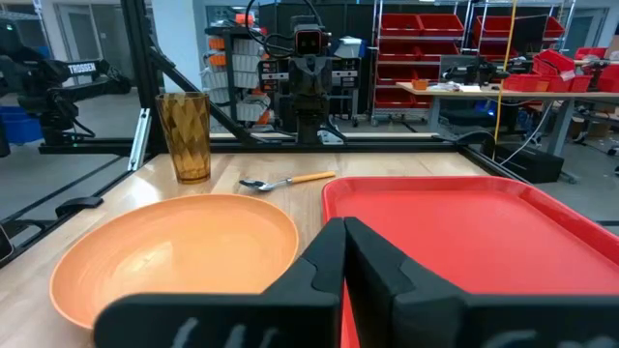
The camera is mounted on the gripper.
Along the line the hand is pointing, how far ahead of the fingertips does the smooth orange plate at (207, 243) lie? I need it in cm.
24.4 centimetres.

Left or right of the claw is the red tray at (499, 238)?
Looks like right.

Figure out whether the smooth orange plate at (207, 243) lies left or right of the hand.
I'm going with left.

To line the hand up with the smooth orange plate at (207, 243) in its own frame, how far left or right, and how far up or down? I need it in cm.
It's 14.2 centimetres to the left and 16.5 centimetres down.

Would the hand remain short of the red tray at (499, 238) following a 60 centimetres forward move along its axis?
no

